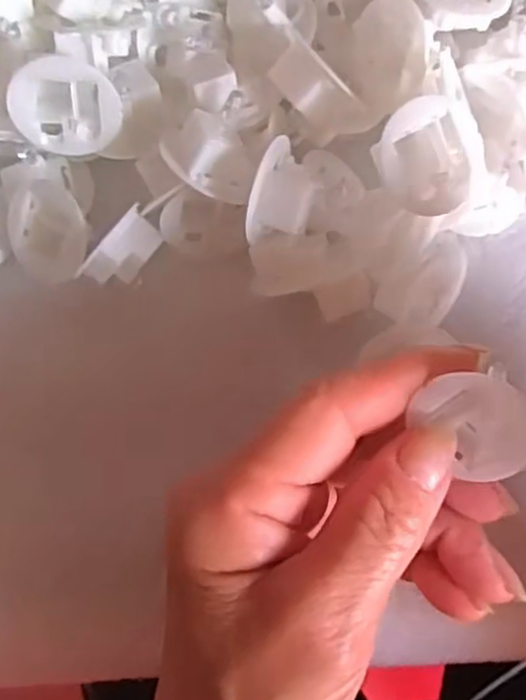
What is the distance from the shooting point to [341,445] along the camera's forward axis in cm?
18.7

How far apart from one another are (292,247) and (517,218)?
0.082 metres

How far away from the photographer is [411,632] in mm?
236

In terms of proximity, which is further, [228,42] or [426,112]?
[228,42]

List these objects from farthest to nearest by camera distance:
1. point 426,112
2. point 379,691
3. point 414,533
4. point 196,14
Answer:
point 379,691 → point 196,14 → point 426,112 → point 414,533

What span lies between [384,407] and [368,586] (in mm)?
45

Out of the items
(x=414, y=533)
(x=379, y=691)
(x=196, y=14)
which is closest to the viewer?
(x=414, y=533)

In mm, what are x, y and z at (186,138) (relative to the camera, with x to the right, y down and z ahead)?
(-23, -63, 224)

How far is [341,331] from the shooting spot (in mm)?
239

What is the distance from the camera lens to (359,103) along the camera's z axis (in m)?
0.245

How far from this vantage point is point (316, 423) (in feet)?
0.591

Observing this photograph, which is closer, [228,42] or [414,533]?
[414,533]

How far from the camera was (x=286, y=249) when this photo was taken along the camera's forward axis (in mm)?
231

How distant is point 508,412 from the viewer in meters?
0.183

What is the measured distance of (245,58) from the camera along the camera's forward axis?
0.249 m

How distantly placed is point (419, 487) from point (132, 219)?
4.95 inches

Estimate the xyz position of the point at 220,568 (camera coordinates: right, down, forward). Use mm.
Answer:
(-10, 53, 175)

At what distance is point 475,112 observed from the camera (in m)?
0.243

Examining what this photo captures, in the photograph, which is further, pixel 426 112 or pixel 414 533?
pixel 426 112

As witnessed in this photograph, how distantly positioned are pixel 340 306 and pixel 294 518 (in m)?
0.081

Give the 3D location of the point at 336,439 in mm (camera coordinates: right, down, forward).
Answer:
(19, 23, 184)

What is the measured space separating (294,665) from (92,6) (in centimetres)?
19.5

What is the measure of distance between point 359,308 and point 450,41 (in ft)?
0.298
